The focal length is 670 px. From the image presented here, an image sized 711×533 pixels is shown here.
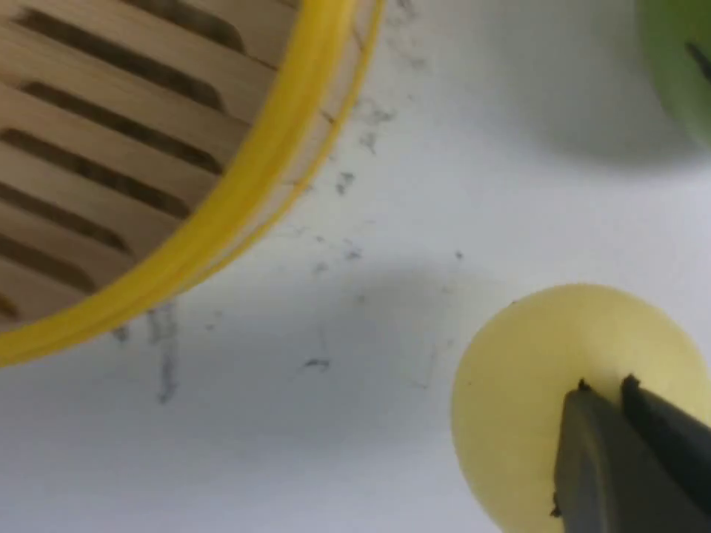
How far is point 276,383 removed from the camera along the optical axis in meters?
0.197

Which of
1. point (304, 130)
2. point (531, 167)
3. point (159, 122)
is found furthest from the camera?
point (531, 167)

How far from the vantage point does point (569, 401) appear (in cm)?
10.6

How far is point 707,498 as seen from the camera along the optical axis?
8.3cm

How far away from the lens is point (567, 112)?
0.178 m

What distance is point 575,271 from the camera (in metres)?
0.185

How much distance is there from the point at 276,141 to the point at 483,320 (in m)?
0.093

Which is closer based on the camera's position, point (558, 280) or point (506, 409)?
point (506, 409)

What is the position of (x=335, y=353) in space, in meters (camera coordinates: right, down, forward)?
(-0.006, 0.025, 0.194)

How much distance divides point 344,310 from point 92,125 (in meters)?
0.082

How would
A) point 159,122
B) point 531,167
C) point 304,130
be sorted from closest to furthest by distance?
point 304,130 → point 159,122 → point 531,167

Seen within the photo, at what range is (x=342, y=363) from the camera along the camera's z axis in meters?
0.194

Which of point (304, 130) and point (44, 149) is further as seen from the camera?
point (44, 149)

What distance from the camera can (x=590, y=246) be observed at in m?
0.183

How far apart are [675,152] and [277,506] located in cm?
15.0

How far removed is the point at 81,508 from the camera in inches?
8.18

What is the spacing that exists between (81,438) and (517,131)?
157 mm

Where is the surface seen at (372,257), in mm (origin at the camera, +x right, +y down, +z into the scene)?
(5, -3, 189)

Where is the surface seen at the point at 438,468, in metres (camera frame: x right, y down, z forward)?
(0.024, 0.059, 0.197)

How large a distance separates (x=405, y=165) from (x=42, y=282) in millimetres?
98

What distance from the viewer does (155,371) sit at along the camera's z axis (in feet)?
0.653

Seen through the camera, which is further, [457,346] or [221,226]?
[457,346]

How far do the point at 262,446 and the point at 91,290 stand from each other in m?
0.070
